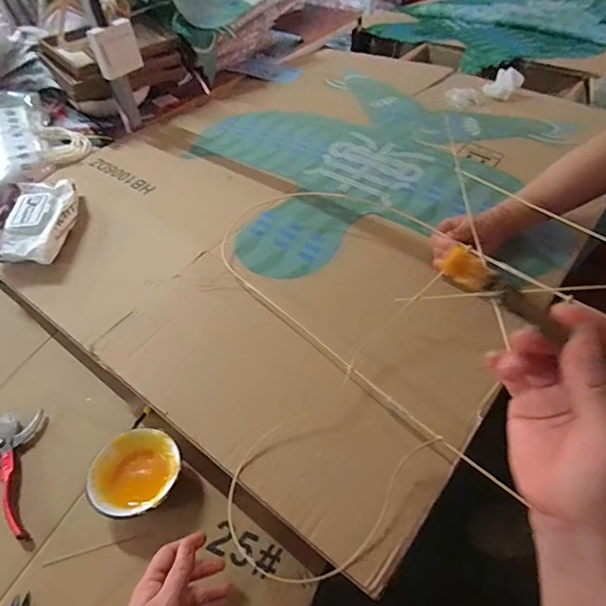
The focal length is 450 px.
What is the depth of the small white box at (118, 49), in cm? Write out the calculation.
Opposite edges: (95, 27), (115, 79)
Physical size: about 11.3 cm
Apparent size = sqrt((115 - 95)^2 + (79 - 27)^2) = 56 px
Distance = focal length * physical size / apparent size = 450 * 11.3 / 56 = 90.8 cm
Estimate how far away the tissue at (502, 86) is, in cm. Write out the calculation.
Opposite edges: (487, 96), (515, 69)
Physical size: about 9.5 cm
Apparent size = sqrt((515 - 487)^2 + (96 - 69)^2) = 39 px
Distance = focal length * physical size / apparent size = 450 * 9.5 / 39 = 109.6 cm
